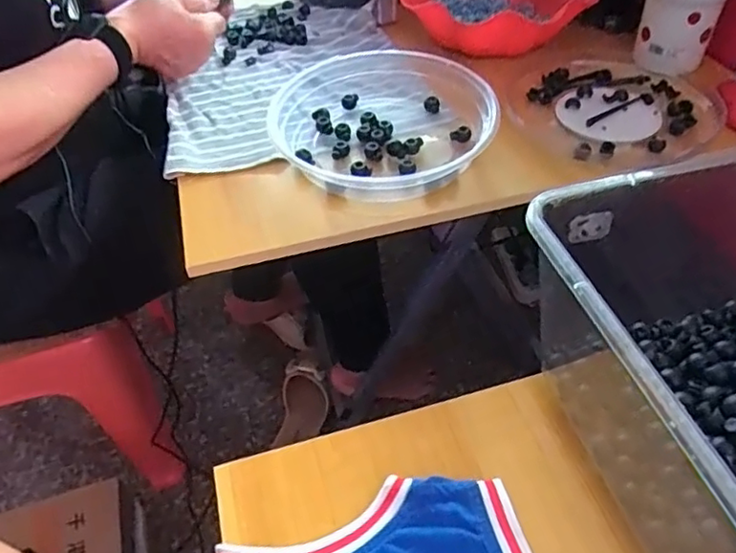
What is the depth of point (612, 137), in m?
0.612
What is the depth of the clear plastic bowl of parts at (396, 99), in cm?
56.2
